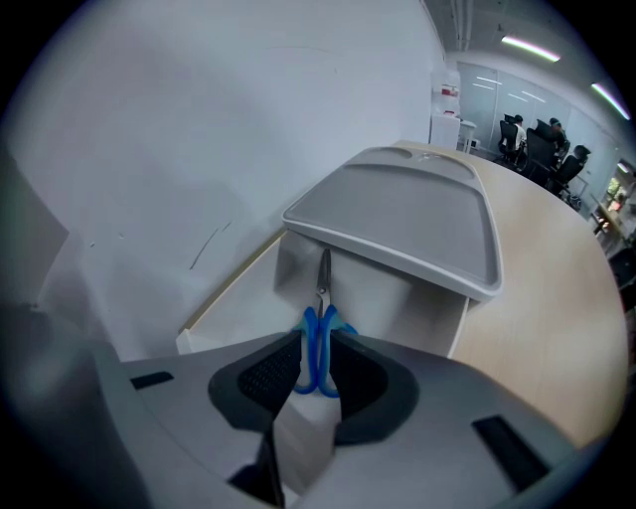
Depth estimate for the spot at (298, 164), please.
[A] 0.409m
[B] 0.645m
[C] 0.164m
[D] 0.259m
D
Who is nearer to the camera, the spot at (185, 265) or the spot at (323, 137)?
[A] the spot at (323, 137)
[B] the spot at (185, 265)
B
Could you tell me how far apart the spot at (291, 116) and the spot at (185, 265) really are?
[A] 0.208m
[B] 0.147m
[C] 0.103m
[D] 0.297m
D
Is the spot at (291, 116) less than 0.1m out from the lens?
[A] Yes
[B] No
B
